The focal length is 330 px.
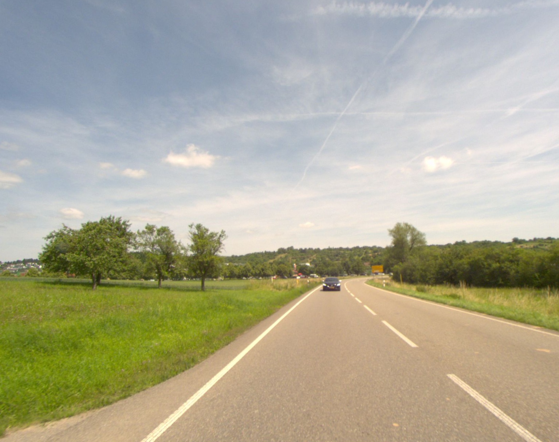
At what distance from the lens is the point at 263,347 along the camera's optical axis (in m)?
7.63

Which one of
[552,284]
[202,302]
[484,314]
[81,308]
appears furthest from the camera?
[552,284]

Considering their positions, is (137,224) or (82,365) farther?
(137,224)

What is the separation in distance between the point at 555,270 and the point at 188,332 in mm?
41558

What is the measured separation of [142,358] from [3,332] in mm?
3984

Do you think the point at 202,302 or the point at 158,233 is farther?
the point at 158,233

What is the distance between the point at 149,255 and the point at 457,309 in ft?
88.0

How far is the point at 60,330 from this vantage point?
8036 mm

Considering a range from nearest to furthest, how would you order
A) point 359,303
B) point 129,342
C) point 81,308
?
point 129,342 → point 81,308 → point 359,303

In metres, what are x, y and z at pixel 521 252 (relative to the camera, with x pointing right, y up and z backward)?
(32.38, -3.94, -40.04)

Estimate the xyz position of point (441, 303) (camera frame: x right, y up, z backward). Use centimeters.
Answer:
(868, -434, -1621)

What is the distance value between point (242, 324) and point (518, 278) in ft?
139

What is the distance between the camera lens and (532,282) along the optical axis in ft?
119

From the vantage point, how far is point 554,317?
32.2 ft

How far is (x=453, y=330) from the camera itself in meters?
8.70

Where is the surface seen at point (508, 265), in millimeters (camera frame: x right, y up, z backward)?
(30606, -5692, -39995)

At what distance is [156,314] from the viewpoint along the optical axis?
11521 millimetres

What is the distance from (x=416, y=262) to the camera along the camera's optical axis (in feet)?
213

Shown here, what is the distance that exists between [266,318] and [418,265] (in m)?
60.0

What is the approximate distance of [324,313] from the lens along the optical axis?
44.7 feet

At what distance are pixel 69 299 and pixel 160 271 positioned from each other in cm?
1862

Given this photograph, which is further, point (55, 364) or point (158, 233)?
point (158, 233)

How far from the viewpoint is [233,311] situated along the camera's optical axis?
15.5 m
